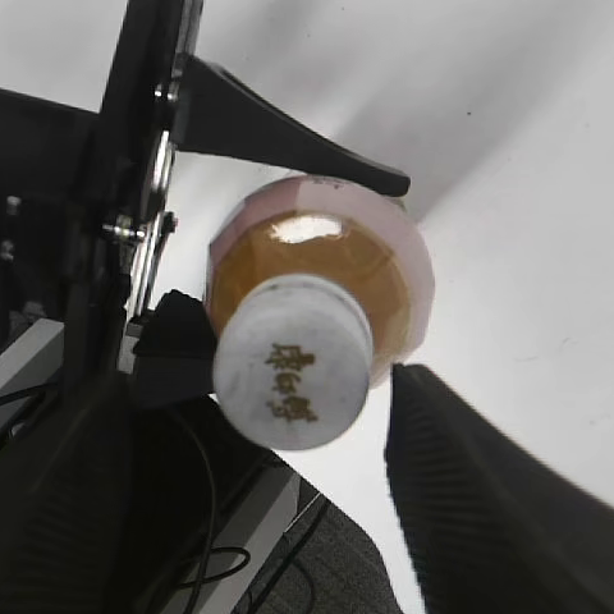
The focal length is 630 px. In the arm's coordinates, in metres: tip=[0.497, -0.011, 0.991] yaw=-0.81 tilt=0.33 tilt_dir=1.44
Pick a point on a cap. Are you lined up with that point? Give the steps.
Cap: pixel (294, 363)
Spot straight below the gripper: (259, 415)
Offset right in the picture: about 0.009 m
Offset up in the picture: about 0.015 m
Picture right, in the arm's axes = (cos(yaw), sin(yaw)) = (cos(-0.81), sin(-0.81)) = (0.689, -0.724)
Picture up, in the arm's axes = (-sin(yaw), cos(yaw)) = (0.724, 0.689)
Move = offset right * picture right + offset up * picture up = 0.009 * (0.689, -0.724) + 0.015 * (0.724, 0.689) = (0.017, 0.004) m
Target = tip + move = (0.497, -0.011) + (0.017, 0.004) = (0.514, -0.007) m
Length of the move = sqrt(0.017^2 + 0.004^2) = 0.017 m
Lined up (within 0.02 m)? 0.017 < 0.02, so yes
